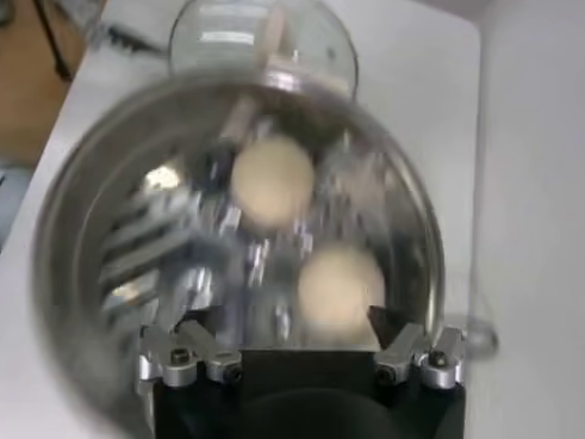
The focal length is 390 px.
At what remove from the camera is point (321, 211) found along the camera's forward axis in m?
0.370

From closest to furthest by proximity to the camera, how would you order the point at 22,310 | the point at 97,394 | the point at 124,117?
the point at 97,394
the point at 124,117
the point at 22,310

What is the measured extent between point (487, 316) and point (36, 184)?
0.606 metres

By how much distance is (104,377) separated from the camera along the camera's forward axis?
0.854 feet

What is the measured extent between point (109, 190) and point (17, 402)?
26.5 cm

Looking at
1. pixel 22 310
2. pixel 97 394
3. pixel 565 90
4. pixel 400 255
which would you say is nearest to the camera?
pixel 97 394

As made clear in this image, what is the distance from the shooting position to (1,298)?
0.421 meters

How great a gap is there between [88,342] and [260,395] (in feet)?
0.663

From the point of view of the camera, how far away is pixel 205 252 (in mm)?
339

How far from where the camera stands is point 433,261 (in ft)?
1.005

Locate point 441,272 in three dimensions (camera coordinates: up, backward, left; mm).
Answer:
(-41, -304, -114)

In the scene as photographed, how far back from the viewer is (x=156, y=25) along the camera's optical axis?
1.821 feet

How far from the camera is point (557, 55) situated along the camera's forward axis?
0.523 meters

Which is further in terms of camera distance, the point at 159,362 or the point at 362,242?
the point at 362,242

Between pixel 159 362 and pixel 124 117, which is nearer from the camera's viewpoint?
pixel 159 362

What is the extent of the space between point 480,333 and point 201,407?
19.49 inches

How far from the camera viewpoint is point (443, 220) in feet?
1.890

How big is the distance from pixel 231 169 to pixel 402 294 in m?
0.184

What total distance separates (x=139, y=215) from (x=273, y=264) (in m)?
0.125

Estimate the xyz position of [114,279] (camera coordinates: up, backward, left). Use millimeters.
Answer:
(-50, -317, 147)

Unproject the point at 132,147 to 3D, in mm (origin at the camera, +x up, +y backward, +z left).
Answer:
(62, -329, 137)

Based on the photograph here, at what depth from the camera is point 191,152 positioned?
36.2cm

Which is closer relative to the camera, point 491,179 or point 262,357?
point 262,357
